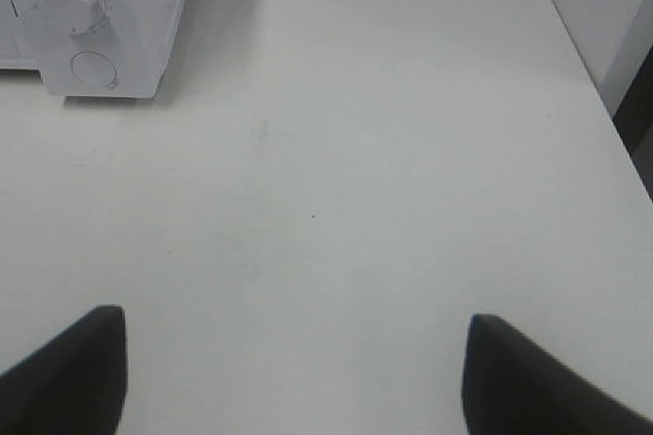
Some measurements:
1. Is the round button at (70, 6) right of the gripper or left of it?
I'm going with left.
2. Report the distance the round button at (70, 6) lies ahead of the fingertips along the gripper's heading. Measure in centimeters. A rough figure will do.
35 centimeters more.
